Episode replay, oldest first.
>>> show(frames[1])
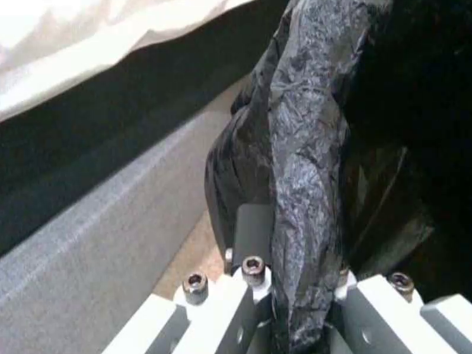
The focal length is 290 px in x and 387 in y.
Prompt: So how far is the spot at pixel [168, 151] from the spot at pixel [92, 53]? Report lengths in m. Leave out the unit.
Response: 0.190

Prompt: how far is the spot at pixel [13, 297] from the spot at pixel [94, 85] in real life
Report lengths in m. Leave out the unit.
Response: 0.188

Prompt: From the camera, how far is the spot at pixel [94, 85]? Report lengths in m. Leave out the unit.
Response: 0.338

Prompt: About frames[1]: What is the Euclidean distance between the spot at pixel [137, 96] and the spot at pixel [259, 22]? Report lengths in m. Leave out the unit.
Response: 0.286

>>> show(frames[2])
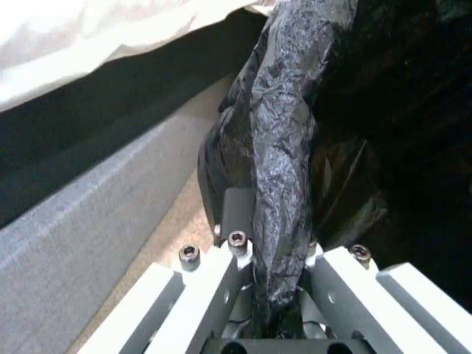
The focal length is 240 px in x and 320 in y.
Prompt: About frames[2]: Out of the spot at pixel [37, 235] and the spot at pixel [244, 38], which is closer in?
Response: spot at pixel [37, 235]

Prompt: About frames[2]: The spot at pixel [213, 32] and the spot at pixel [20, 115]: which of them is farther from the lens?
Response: spot at pixel [213, 32]

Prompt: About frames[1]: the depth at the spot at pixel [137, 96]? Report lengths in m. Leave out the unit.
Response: 0.395

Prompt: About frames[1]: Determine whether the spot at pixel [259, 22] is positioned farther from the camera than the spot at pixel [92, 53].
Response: Yep

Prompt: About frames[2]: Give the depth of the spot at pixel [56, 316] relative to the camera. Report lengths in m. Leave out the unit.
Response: 0.358

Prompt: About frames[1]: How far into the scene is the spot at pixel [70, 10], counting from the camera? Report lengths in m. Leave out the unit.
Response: 0.262

